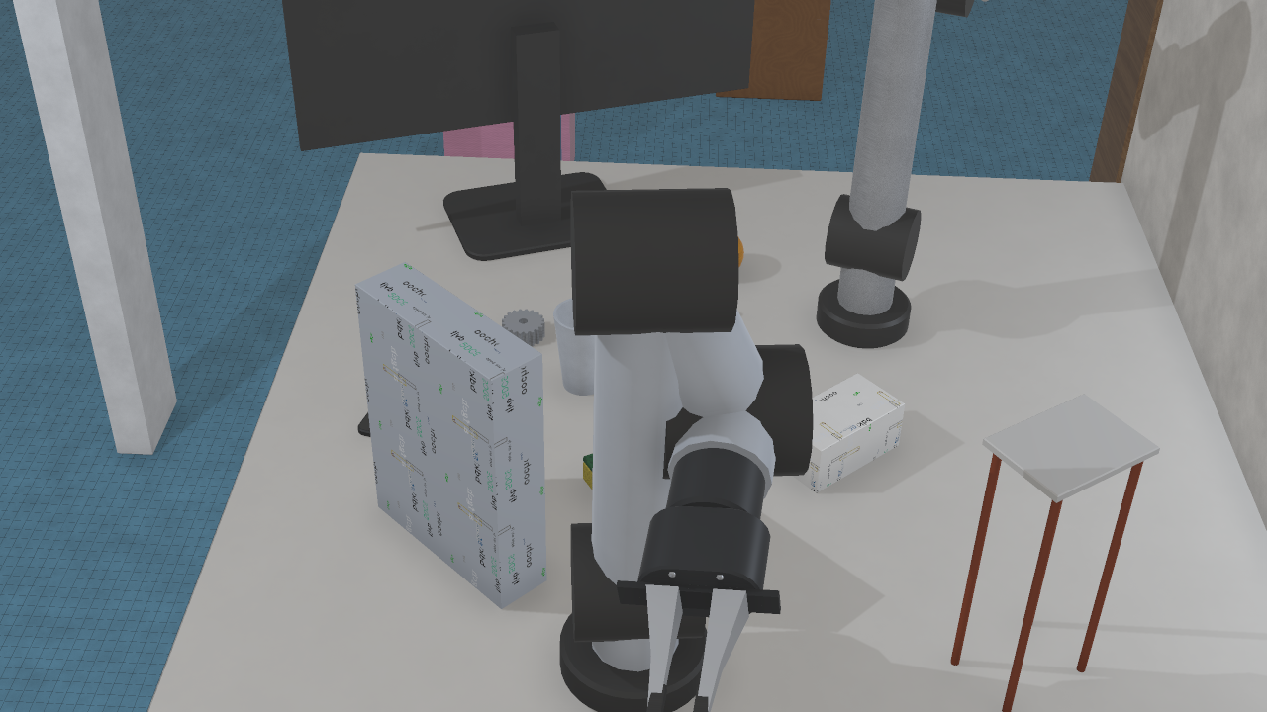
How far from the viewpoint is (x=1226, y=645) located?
1482 mm

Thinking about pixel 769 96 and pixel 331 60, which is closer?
pixel 331 60

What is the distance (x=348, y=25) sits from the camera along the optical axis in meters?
1.834

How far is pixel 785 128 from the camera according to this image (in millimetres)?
4094

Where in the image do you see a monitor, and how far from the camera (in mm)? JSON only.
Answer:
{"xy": [504, 78], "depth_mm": 1941}

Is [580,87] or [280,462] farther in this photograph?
[580,87]

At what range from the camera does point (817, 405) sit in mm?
1669

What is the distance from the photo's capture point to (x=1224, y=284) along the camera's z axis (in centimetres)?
176.5

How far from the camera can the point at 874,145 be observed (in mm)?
1726

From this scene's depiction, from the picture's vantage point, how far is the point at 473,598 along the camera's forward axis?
1512 millimetres

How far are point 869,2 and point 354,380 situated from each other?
10.927 feet

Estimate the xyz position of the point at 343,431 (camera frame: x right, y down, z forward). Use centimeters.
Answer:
(-31.8, 8.3, 171.2)

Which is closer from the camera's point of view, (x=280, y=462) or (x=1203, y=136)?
(x=280, y=462)

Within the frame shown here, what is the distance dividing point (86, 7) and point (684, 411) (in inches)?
69.57

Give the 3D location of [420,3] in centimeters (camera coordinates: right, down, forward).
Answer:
(-25.2, -41.8, 184.7)

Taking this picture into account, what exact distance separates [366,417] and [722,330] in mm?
702

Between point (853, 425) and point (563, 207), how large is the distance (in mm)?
612

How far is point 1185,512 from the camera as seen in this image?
163.2 cm
